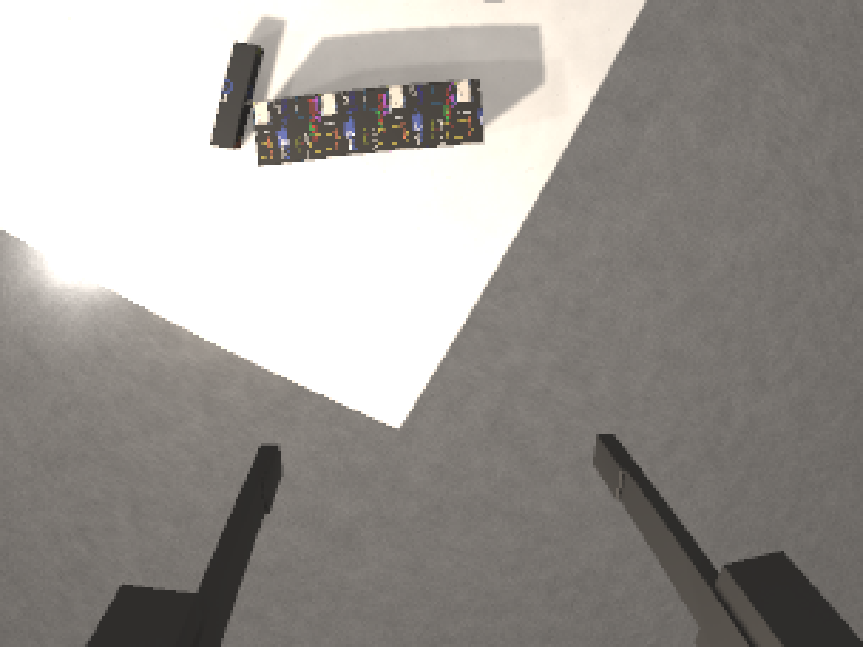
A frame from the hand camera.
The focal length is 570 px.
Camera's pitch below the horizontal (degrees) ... 69 degrees
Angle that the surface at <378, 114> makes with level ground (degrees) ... 0 degrees
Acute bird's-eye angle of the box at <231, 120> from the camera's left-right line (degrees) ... 74 degrees
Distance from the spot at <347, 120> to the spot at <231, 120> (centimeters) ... 11 cm
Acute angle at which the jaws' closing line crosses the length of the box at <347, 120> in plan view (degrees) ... 5 degrees
